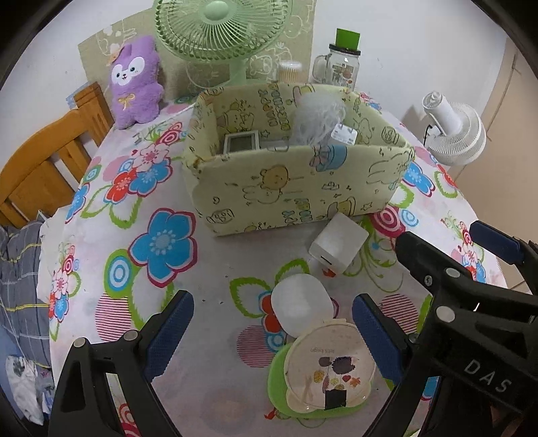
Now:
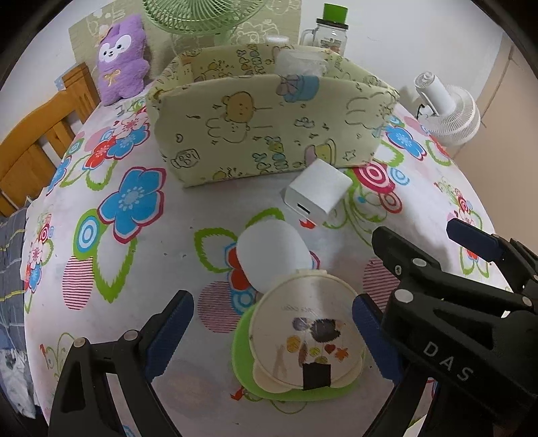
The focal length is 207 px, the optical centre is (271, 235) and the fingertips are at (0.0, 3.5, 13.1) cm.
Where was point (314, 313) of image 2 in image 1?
[335, 353]
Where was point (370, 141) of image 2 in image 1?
[385, 193]
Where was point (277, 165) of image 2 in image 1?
[303, 219]
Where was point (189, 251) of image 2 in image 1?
[226, 298]
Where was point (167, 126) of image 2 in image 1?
[205, 191]
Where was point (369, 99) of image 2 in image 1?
[389, 161]
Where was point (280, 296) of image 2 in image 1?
[310, 341]
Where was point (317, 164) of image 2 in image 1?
[338, 218]
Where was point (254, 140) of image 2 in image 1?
[285, 201]
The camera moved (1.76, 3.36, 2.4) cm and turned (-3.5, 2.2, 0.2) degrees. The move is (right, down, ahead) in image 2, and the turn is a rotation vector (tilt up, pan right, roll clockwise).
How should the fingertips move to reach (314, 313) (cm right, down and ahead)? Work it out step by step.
Same point in image 1: (335, 353)
Lens distortion: too large to triangulate
Depth by eye ≈ 11.3 cm
Right of the camera ≈ 2.5 cm
Down from the camera ≈ 4.6 cm
From the fingertips = (right, down, depth) − fingertips = (2.5, 4.6, 11.3) − (0.0, 3.5, 13.1) = (2.5, 1.1, -1.8) cm
Between the fingers? maybe
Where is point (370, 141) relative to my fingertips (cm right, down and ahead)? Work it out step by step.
Same point in image 1: (385, 193)
Lens distortion: too large to triangulate
Depth by eye ≈ 16.3 cm
Right of the camera ≈ 9.2 cm
Down from the camera ≈ -8.8 cm
From the fingertips = (right, down, depth) − fingertips = (9.2, -8.8, 16.3) − (0.0, 3.5, 13.1) = (9.2, -12.3, 3.2) cm
Between the fingers? no
